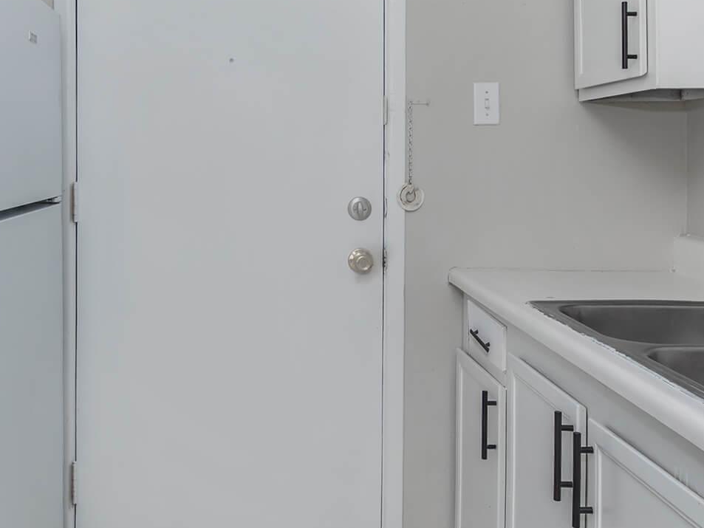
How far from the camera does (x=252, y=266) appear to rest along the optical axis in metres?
2.33

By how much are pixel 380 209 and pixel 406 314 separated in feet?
0.99

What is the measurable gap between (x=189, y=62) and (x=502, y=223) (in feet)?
3.19

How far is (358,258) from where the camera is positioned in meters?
2.35

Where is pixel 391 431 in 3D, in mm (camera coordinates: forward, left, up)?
(2425, -97, -451)

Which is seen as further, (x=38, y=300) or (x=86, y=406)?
(x=86, y=406)

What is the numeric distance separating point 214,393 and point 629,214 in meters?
1.24

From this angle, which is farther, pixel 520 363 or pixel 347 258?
pixel 347 258

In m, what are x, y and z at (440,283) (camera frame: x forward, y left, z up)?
(2.41, -0.23, -0.04)

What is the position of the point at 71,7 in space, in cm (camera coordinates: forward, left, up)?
(218, 76, 70)

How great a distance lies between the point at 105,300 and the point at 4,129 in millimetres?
795

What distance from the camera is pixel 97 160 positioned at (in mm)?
2245

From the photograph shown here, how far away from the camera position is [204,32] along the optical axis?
2.25 m

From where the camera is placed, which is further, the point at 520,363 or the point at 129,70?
the point at 129,70

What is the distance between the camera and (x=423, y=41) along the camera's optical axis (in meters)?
2.33

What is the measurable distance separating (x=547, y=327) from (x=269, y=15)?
1.18 metres

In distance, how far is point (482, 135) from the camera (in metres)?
2.38

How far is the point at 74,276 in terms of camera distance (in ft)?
7.46

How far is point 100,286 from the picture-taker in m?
2.29

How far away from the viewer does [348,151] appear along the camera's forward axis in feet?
7.64

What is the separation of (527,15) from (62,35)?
127 centimetres
